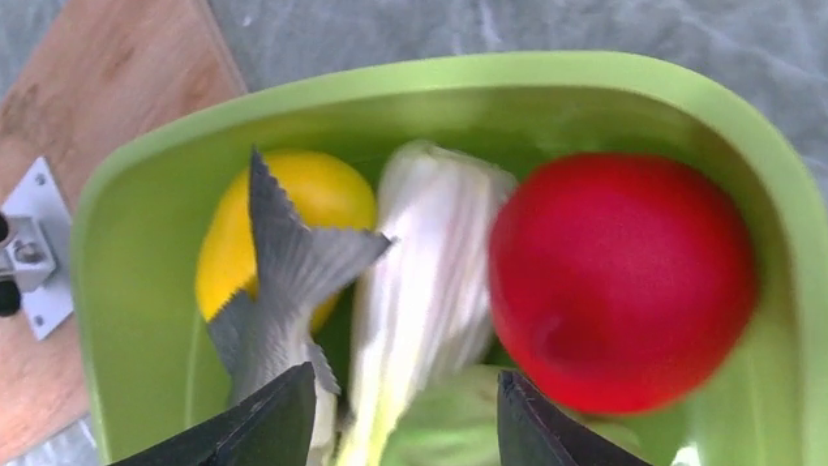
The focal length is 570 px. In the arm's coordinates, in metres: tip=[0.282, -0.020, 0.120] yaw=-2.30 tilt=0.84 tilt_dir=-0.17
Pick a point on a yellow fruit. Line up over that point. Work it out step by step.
Yellow fruit: at (327, 191)
Going straight down, the gripper lands at: (498, 332)
Offset right in the picture ≈ -0.058 m
Offset up in the picture ≈ 0.050 m
Picture right, in the arm's axes = (cos(yaw), sin(yaw)) = (cos(-2.30), sin(-2.30)) = (-0.666, -0.746)
Picture up, in the arm's axes = (-sin(yaw), cos(yaw)) = (0.746, -0.666)
Move = offset right × picture right + offset up × picture up = -0.058 × (-0.666, -0.746) + 0.050 × (0.746, -0.666) = (0.076, 0.010) m
Goal = tip + move = (0.282, -0.020) + (0.076, 0.010) = (0.358, -0.010) m
Distance to move = √(0.076² + 0.010²) = 0.077 m
Lined up to begin with (within 0.02 m)? 0.077 ≥ 0.02, so no
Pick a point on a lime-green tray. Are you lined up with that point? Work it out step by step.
Lime-green tray: at (519, 107)
Going straight down, the gripper lands at: (498, 332)
Offset right in the picture ≈ 0.017 m
Offset up in the picture ≈ 0.071 m
Picture right, in the arm's axes = (cos(yaw), sin(yaw)) = (cos(-2.30), sin(-2.30)) = (-0.666, -0.746)
Picture up, in the arm's axes = (-sin(yaw), cos(yaw)) = (0.746, -0.666)
Move = offset right × picture right + offset up × picture up = 0.017 × (-0.666, -0.746) + 0.071 × (0.746, -0.666) = (0.042, -0.060) m
Goal = tip + move = (0.282, -0.020) + (0.042, -0.060) = (0.324, -0.080) m
Distance to move = √(0.042² + (-0.060)²) = 0.073 m
Lined up (within 0.02 m)? 0.073 ≥ 0.02, so no
